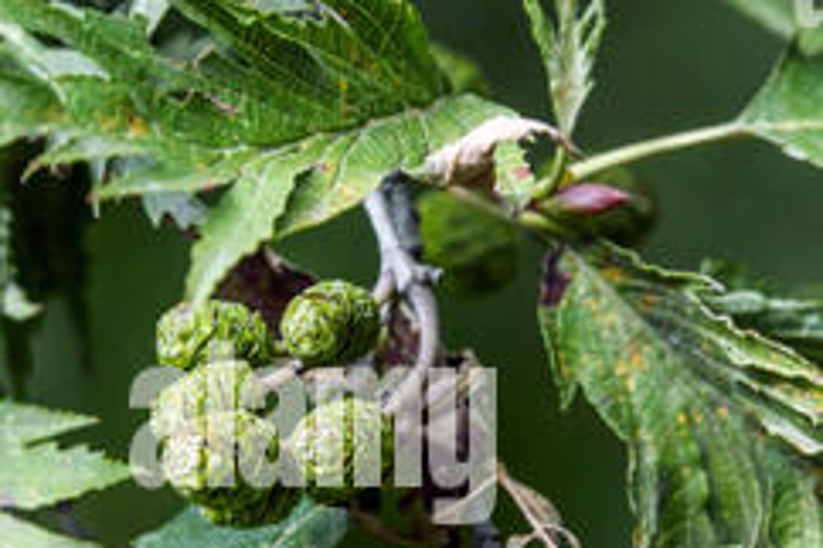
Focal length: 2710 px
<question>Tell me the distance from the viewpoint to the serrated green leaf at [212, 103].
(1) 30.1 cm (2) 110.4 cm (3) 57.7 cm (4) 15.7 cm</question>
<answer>(1)</answer>
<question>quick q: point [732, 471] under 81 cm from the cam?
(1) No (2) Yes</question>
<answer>(2)</answer>
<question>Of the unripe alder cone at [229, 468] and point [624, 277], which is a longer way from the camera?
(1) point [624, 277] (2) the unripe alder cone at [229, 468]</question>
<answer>(1)</answer>
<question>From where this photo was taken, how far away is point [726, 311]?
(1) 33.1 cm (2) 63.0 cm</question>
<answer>(1)</answer>
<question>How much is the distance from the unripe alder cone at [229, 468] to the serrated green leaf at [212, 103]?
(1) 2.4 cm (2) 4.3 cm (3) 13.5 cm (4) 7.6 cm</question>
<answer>(2)</answer>
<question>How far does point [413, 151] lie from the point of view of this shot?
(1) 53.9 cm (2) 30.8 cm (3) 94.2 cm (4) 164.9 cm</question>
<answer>(2)</answer>
